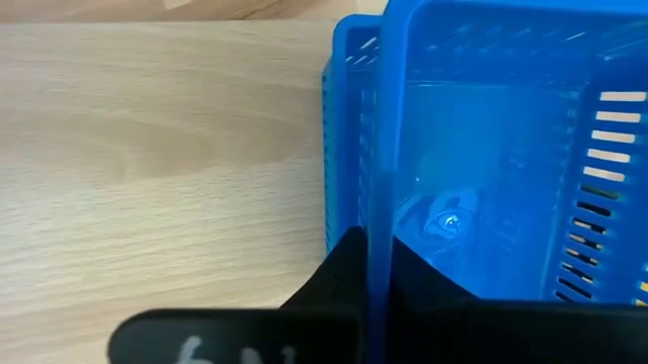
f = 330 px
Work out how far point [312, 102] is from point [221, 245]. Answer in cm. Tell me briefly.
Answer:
Measured in 3D, the distance from point [312, 102] to point [221, 245] is 9.7 cm.
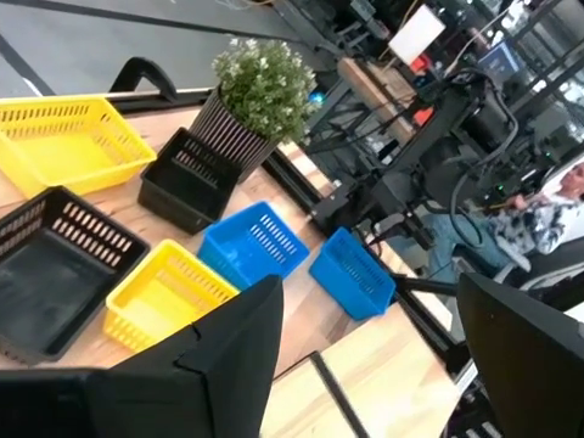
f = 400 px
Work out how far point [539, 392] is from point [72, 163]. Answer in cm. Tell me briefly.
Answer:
Measured in 3D, the distance from point [539, 392] to point [72, 163] is 56.1 cm.
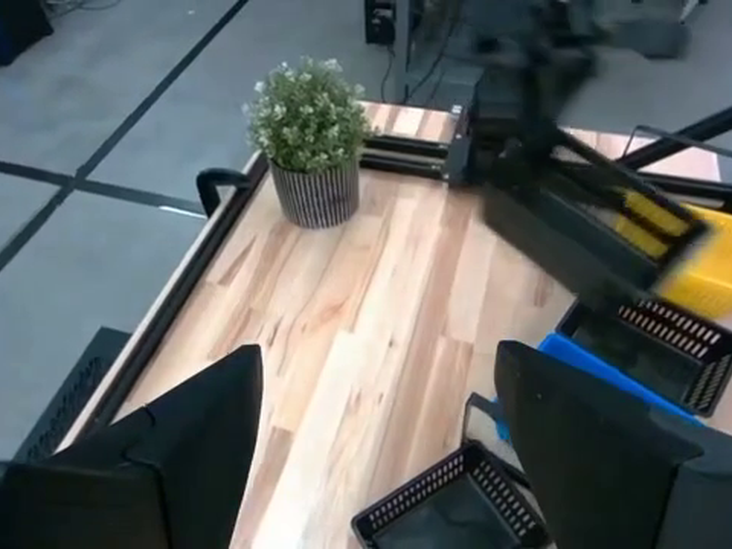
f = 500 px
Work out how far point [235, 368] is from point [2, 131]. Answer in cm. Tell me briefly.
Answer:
Measured in 3D, the distance from point [235, 368] to point [2, 131] is 310.1 cm.
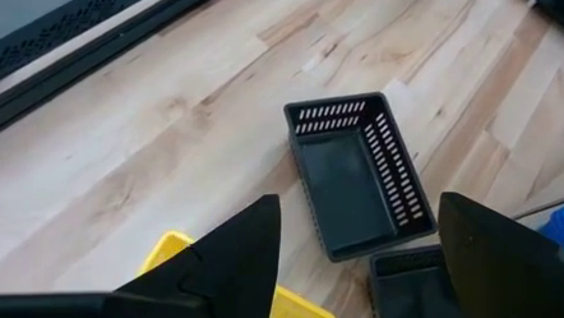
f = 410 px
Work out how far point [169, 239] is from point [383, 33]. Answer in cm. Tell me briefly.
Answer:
Measured in 3D, the distance from point [169, 239] to point [383, 33] is 38.1 cm.
